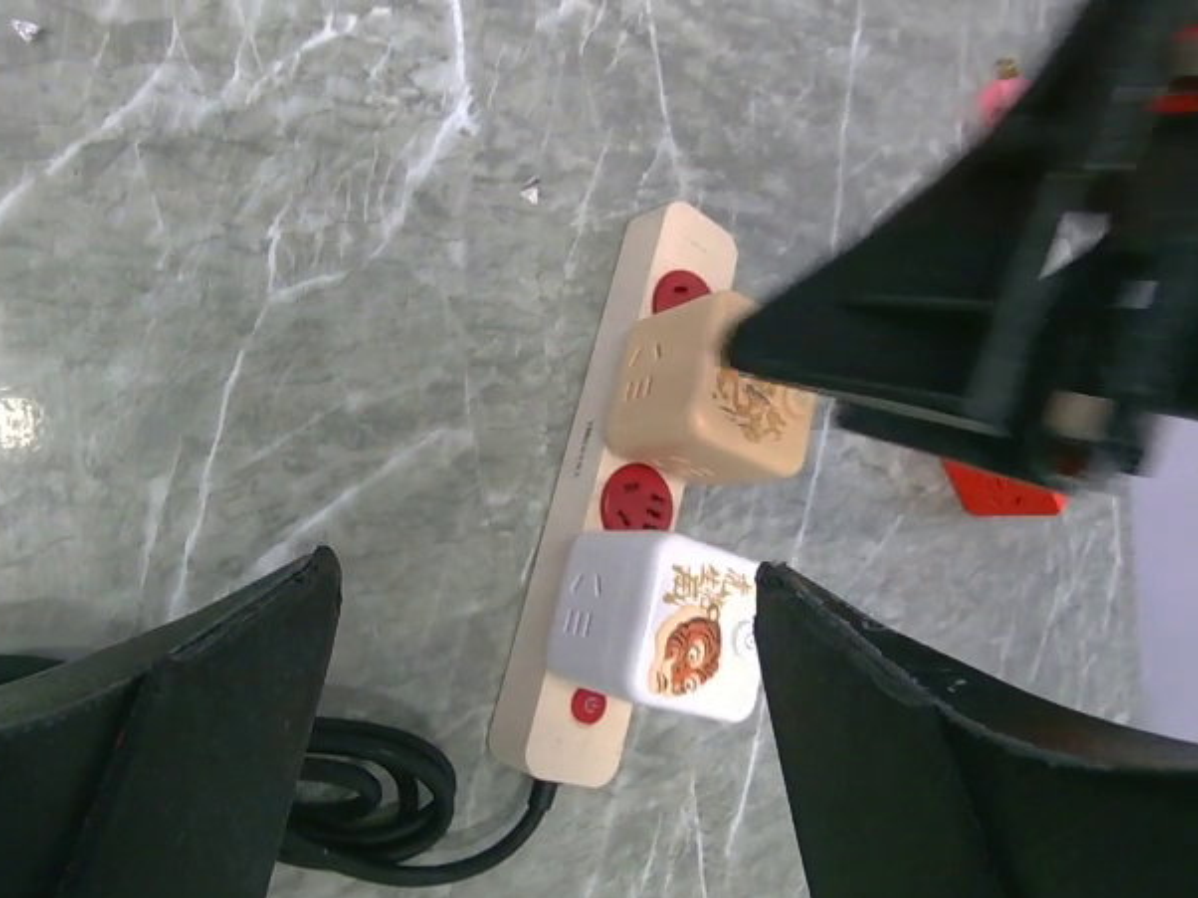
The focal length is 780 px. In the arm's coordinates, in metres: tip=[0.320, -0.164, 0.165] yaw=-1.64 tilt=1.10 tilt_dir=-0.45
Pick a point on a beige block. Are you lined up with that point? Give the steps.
Beige block: at (695, 419)
Going straight down, the gripper lands at: (307, 564)
Gap right in the picture ~ 0.101 m
Gap up in the picture ~ 0.050 m
Picture right, in the arm's axes = (cos(yaw), sin(yaw)) = (cos(-1.64), sin(-1.64)) = (-0.069, -0.998)
Picture up, in the arm's axes = (-sin(yaw), cos(yaw)) = (0.998, -0.069)
Move = gap right * picture right + gap up * picture up = 0.101 * (-0.069, -0.998) + 0.050 * (0.998, -0.069) = (0.043, -0.104) m
Goal = tip + move = (0.320, -0.164) + (0.043, -0.104) = (0.363, -0.268) m
Distance to move = sqrt(0.043**2 + (-0.104)**2) = 0.113 m
Lined up (within 0.02 m)? 0.113 >= 0.02, so no
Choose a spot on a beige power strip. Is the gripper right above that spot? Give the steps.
Beige power strip: at (560, 731)
Going straight down, the gripper lands at: (307, 564)
Gap right in the picture ~ 0.090 m
Gap up in the picture ~ -0.063 m
Picture right, in the arm's axes = (cos(yaw), sin(yaw)) = (cos(-1.64), sin(-1.64)) = (-0.069, -0.998)
Picture up, in the arm's axes = (-sin(yaw), cos(yaw)) = (0.998, -0.069)
Move = gap right * picture right + gap up * picture up = 0.090 * (-0.069, -0.998) + (-0.063) * (0.998, -0.069) = (-0.069, -0.085) m
Goal = tip + move = (0.320, -0.164) + (-0.069, -0.085) = (0.251, -0.249) m
Distance to move = sqrt((-0.069)**2 + (-0.085)**2) = 0.109 m
Lined up (within 0.02 m)? 0.109 >= 0.02, so no
